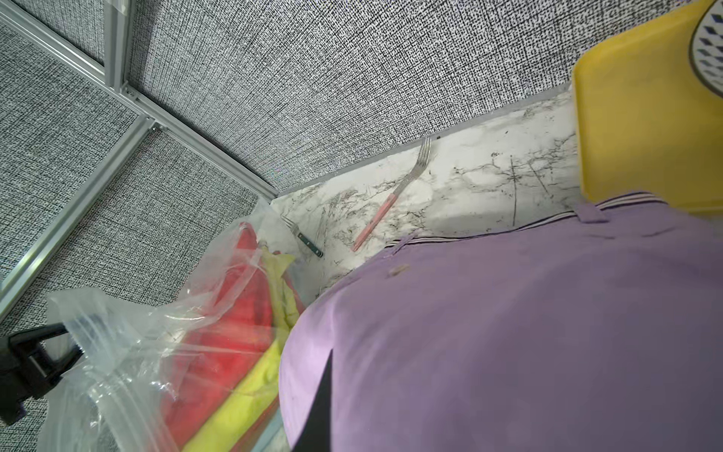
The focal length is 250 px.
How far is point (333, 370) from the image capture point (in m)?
0.088

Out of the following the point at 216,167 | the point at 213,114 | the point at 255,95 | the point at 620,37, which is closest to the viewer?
the point at 620,37

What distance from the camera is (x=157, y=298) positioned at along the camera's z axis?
684 mm

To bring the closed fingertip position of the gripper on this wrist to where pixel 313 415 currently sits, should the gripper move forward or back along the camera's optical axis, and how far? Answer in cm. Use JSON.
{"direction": "back", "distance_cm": 2.9}

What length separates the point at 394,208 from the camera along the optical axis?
1.466 feet

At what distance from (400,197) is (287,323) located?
0.862 ft

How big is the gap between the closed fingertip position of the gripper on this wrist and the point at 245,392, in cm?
30.8

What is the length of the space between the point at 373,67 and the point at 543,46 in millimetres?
216

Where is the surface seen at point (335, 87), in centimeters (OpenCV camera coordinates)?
(-3.0, -21.8, 44.9)

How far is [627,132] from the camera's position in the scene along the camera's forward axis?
0.810 feet

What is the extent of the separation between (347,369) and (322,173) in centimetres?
59.7

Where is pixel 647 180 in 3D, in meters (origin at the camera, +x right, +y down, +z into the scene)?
(0.258, -0.031, 0.221)

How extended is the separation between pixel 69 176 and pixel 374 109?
0.718 metres

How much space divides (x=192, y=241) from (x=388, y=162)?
2.026 feet

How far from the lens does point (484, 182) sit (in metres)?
0.344

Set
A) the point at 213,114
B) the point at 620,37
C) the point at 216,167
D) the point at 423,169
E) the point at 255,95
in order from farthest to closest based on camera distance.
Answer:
the point at 216,167
the point at 213,114
the point at 255,95
the point at 423,169
the point at 620,37

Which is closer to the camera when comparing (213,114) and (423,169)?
(423,169)

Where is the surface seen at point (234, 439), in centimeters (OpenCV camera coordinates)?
(-15.5, 26.9, 33.1)

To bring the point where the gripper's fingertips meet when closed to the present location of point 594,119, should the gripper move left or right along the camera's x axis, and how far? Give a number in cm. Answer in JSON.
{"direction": "right", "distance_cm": 26.1}

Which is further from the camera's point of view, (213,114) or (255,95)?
(213,114)

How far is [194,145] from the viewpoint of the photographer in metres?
0.745

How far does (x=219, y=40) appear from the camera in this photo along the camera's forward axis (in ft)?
1.528

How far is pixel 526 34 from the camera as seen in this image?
0.290 metres

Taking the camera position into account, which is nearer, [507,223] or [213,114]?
[507,223]

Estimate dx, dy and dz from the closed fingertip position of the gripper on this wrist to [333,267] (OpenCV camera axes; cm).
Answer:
(-3.8, 3.4, 38.8)

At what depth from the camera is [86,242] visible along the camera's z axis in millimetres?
602

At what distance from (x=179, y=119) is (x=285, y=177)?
32.6 centimetres
